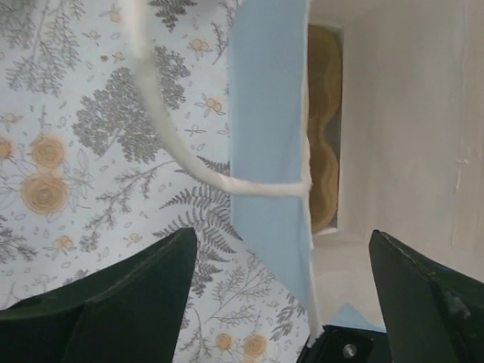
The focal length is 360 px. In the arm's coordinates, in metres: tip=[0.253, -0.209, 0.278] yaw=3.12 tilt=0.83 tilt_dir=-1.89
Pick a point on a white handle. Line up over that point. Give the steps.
White handle: pixel (135, 7)
Spot straight below the gripper: (213, 190)
Gap right in the image ≈ -0.075 m
Gap up in the image ≈ 0.182 m
Image right, in the arm's axes = (cos(yaw), sin(yaw)) = (cos(3.12), sin(3.12)) = (-1.000, 0.022)
Image up, in the arm's axes = (-sin(yaw), cos(yaw)) = (-0.022, -1.000)
Move = gap right × image right + gap up × image up = -0.075 × (-1.000, 0.022) + 0.182 × (-0.022, -1.000) = (0.071, -0.184) m
Target = tip + move = (0.253, -0.209) + (0.071, -0.184) = (0.324, -0.393) m
Length of the move = √(0.071² + (-0.184)²) = 0.197 m
Lined up already (within 0.02 m)? 0.197 ≥ 0.02, so no
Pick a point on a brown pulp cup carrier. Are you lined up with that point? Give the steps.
Brown pulp cup carrier: pixel (324, 53)
Spot straight below the gripper: (213, 190)
Gap right in the image ≈ 0.111 m
Gap up in the image ≈ 0.144 m
Image right, in the arm's axes = (cos(yaw), sin(yaw)) = (cos(3.12), sin(3.12)) = (-1.000, 0.022)
Image up, in the arm's axes = (-sin(yaw), cos(yaw)) = (-0.022, -1.000)
Move = gap right × image right + gap up × image up = 0.111 × (-1.000, 0.022) + 0.144 × (-0.022, -1.000) = (-0.114, -0.142) m
Target = tip + move = (0.253, -0.209) + (-0.114, -0.142) = (0.139, -0.351) m
Length of the move = √((-0.114)² + (-0.142)²) = 0.182 m
Lined up (within 0.02 m)? 0.182 ≥ 0.02, so no
